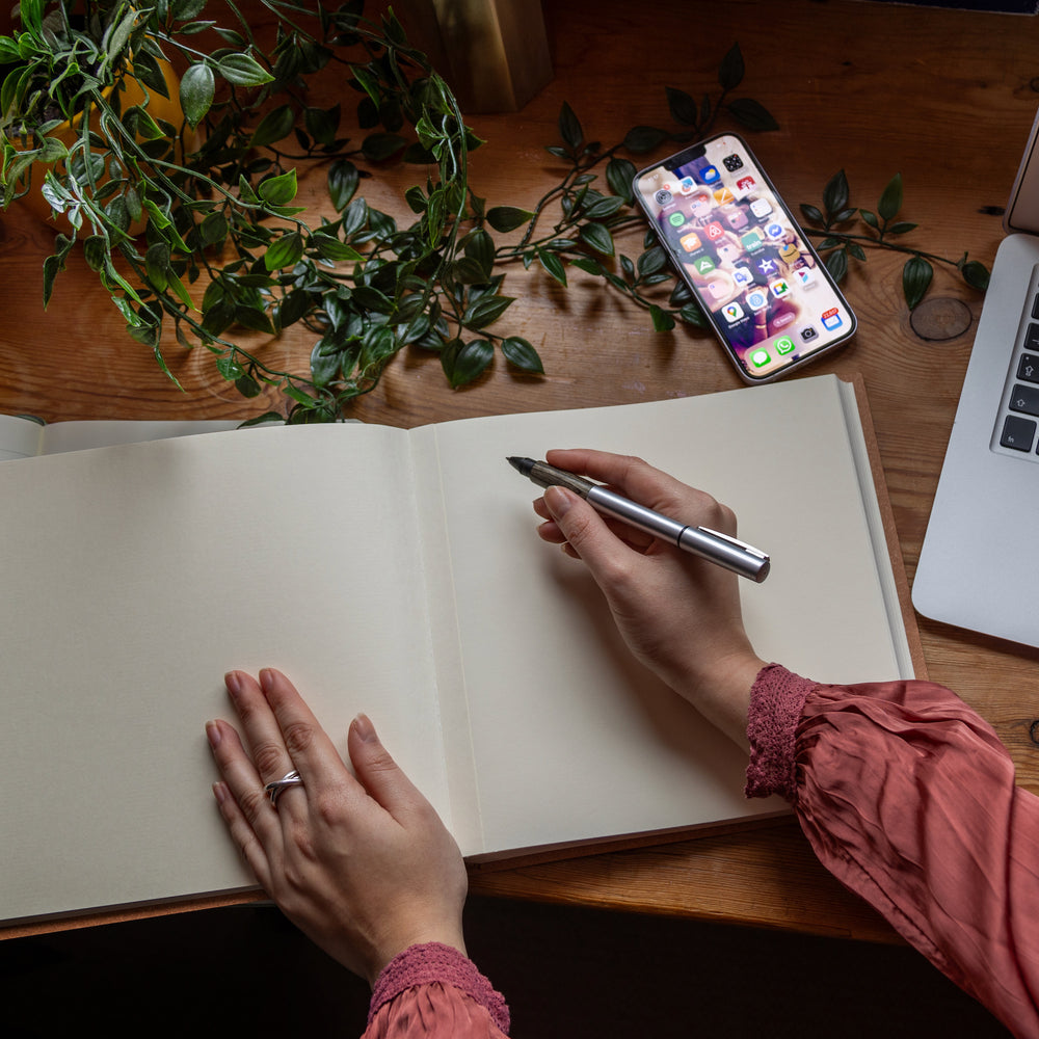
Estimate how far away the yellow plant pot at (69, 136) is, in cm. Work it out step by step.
Edge pixels: (166, 60), (63, 231)
Real size across the line of sight ≈ 15.0 cm
Apparent size = √((166 − 63)² + (231 − 60)²) = 200 px
Focal length ≈ 870 px
Distance from the camera = focal length × real size / apparent size = 870 × 15.0 / 200 = 65.2 cm
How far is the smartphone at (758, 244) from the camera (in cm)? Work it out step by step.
Edge pixels: (679, 153), (807, 363)
Real size across the line of sight ≈ 19.7 cm
Apparent size = √((807 − 679)² + (363 − 153)²) = 246 px
Distance from the camera = focal length × real size / apparent size = 870 × 19.7 / 246 = 69.7 cm
